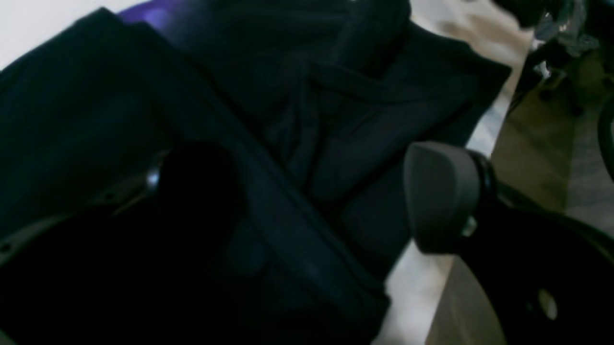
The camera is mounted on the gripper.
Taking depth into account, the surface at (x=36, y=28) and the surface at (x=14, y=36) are 1.0 centimeters apart.
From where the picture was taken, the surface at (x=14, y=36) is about 11.9 centimeters away.
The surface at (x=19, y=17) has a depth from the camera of 12.3 centimeters.
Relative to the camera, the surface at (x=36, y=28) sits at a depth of 12.3 centimeters.
